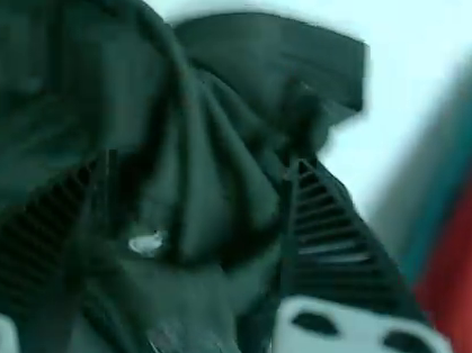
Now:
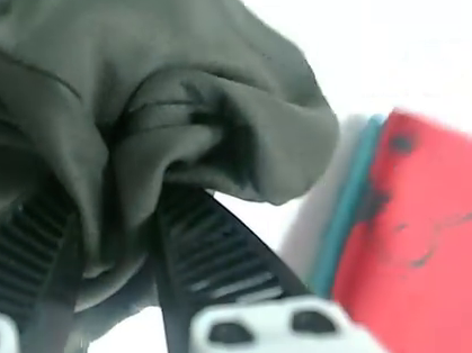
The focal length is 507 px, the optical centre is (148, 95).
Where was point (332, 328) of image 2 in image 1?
on the gripper
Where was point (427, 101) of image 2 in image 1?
out of view
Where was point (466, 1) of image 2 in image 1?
out of view
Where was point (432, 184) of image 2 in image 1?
out of view
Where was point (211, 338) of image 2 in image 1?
on the gripper
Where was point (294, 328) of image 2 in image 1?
on the gripper
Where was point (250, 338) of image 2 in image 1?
on the gripper
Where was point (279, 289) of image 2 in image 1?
on the gripper
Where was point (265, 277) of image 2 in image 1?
on the gripper
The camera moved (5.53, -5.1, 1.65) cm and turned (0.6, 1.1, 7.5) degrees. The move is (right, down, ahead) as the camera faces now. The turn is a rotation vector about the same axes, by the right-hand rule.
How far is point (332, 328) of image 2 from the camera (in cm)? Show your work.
In image 1: it moves with the camera, so can't triangulate
Estimated depth ≈ 7.5 cm
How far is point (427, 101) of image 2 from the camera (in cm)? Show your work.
In image 1: out of view, so can't triangulate
Estimated depth ≈ 23.6 cm
